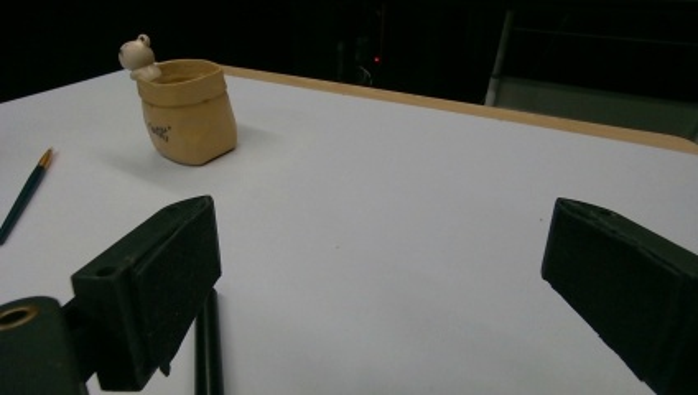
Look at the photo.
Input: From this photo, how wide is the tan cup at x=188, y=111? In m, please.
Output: Roughly 0.077 meters.
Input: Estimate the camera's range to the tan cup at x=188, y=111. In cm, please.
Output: That's 29.8 centimeters.
